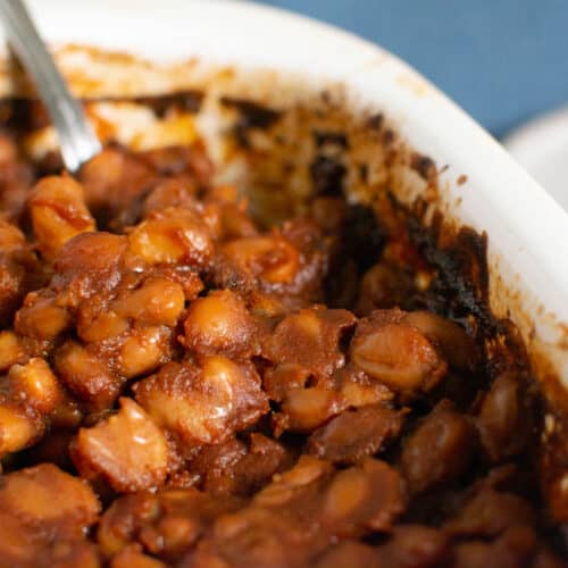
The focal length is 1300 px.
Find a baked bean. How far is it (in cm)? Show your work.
Position in the image: (203, 399)
Edges: (136, 400), (266, 399)
Span in pixels = √((266 - 136)² + (400 - 399)²) = 130 px
Actual span ≈ 1.8 cm
Depth = focal length × actual span / span in pixels = 1300 × 1.8 / 130 = 18.0 cm
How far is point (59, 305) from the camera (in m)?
0.188
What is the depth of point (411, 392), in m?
0.183
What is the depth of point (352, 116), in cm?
23.2
